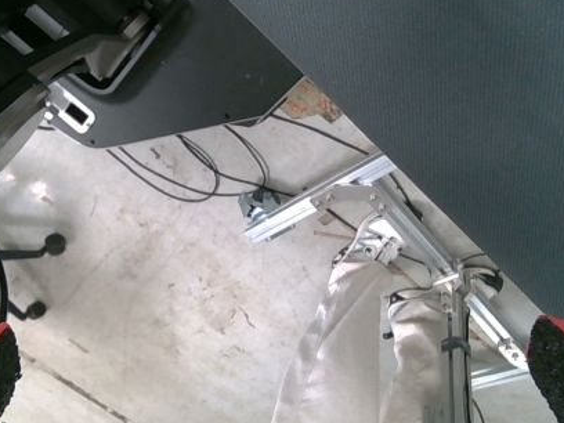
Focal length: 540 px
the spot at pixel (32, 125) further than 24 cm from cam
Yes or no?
Yes.
